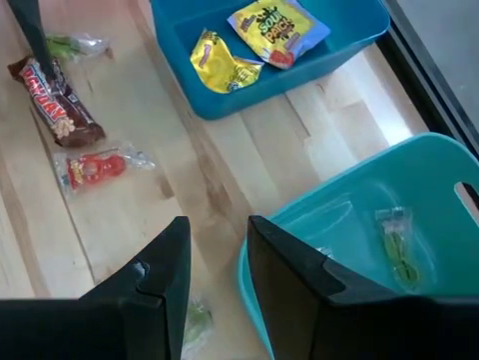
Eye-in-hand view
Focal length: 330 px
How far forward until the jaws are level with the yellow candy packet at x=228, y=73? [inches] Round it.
9 in
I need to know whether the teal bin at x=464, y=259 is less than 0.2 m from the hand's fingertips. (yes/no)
no
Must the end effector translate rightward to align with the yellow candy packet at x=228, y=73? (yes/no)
yes
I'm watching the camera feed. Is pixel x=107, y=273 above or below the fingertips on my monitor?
below
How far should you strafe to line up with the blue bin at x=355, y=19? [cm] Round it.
14 cm right
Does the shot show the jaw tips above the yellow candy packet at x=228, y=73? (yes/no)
no
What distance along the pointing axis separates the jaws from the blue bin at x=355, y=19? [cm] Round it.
24 cm
